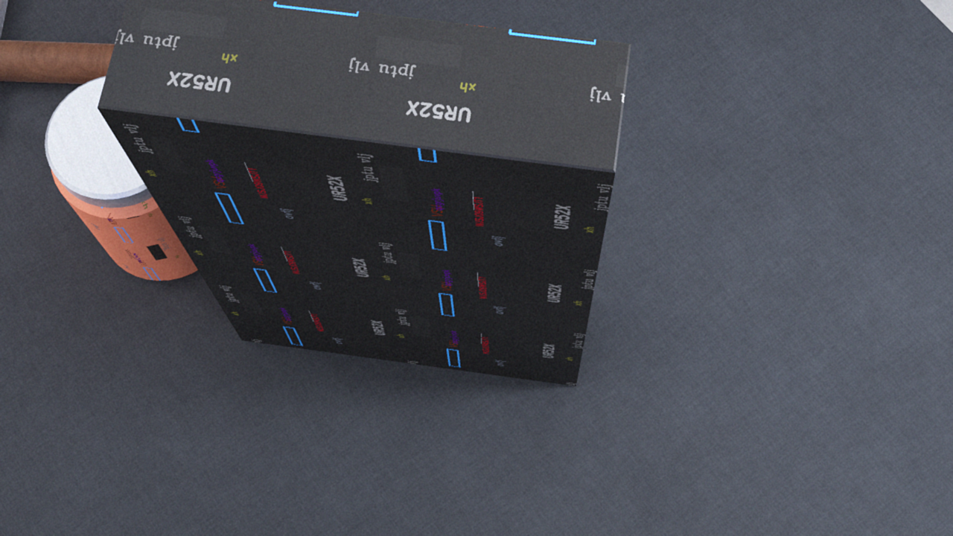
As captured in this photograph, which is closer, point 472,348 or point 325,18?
point 325,18

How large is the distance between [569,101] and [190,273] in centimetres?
35.2

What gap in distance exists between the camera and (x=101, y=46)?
805mm

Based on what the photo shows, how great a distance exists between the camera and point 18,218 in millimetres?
793

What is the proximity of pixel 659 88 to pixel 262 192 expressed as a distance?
0.343 meters

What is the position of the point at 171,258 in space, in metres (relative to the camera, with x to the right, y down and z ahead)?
(-0.170, -0.005, 0.743)

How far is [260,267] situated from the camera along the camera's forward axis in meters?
0.636

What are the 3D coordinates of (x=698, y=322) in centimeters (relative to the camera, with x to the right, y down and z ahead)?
(12.7, 3.1, 76.1)

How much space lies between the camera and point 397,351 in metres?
0.736

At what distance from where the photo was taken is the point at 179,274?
0.766 metres

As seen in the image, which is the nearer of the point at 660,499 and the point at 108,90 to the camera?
the point at 108,90

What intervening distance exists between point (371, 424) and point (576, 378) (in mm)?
117

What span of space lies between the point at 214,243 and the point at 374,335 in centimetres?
12.8

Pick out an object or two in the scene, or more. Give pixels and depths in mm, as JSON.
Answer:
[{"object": "box", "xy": [377, 176], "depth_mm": 513}]

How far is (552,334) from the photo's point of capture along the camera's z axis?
2.186 ft

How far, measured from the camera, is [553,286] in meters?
0.600

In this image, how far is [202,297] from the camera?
77.2 centimetres

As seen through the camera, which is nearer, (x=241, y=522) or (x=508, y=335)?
(x=508, y=335)
